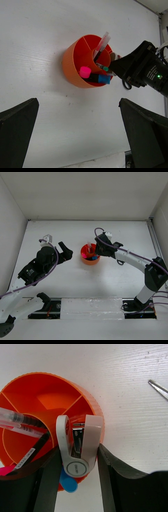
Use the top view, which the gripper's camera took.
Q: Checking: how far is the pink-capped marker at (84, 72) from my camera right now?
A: About 31.8 centimetres
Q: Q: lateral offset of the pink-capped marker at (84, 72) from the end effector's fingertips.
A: Right: 0.8 centimetres
